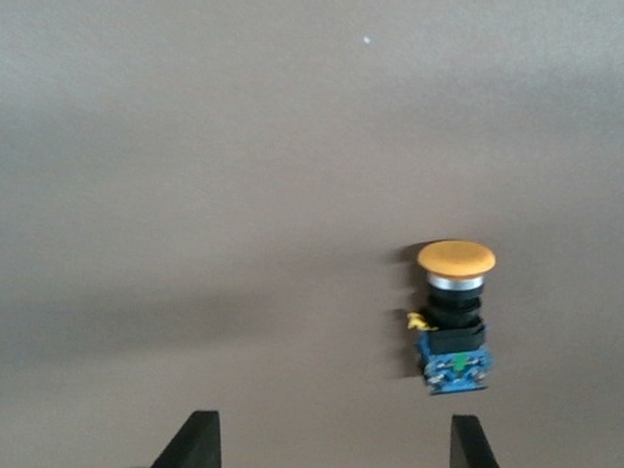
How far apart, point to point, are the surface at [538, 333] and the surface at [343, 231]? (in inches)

Close to 5.3 inches.

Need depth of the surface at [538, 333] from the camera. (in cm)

It's roughly 31.3 centimetres from the lens.

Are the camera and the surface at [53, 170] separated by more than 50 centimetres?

No

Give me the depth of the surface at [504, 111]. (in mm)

Roughly 278 millimetres.

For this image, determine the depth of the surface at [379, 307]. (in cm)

I'd estimate 30.2 centimetres.

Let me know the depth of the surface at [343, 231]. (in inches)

Roughly 11.4 inches.

